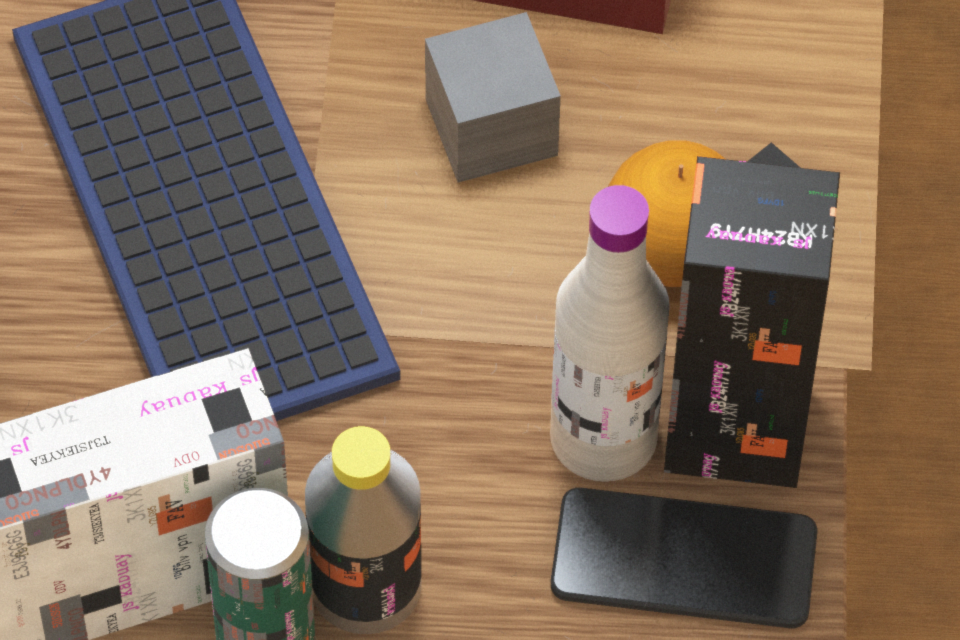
- What's the distance to the keyboard at (204, 197) from the camera position?
[a] 228 cm
[b] 117 cm
- a
- How far is the box at (750, 320) from where the picture was taken?
[a] 107 cm
[b] 206 cm
- b
- Between the cube at (492, 97) and the keyboard at (204, 197), how far is it?
[a] 18 cm
[b] 56 cm
[c] 31 cm
- a
